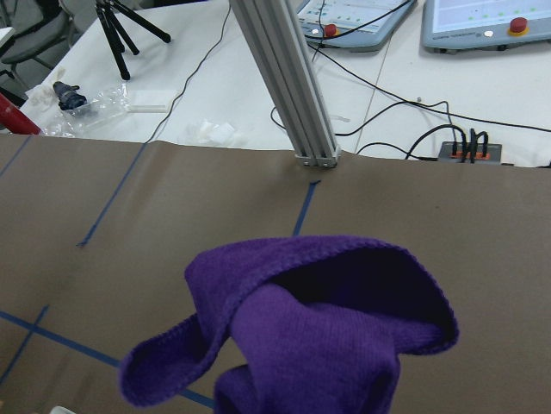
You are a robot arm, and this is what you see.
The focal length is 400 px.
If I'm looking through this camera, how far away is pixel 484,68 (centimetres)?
Depth: 77.3 cm.

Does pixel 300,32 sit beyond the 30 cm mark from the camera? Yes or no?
Yes.

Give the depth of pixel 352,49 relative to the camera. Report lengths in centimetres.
About 93.0 cm from the camera.

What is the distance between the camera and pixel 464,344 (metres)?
Pixel 464,344 sits about 0.440 m away.

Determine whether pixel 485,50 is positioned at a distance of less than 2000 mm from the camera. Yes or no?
Yes.

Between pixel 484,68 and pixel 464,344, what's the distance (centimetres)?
Best guess: 57.1 cm.

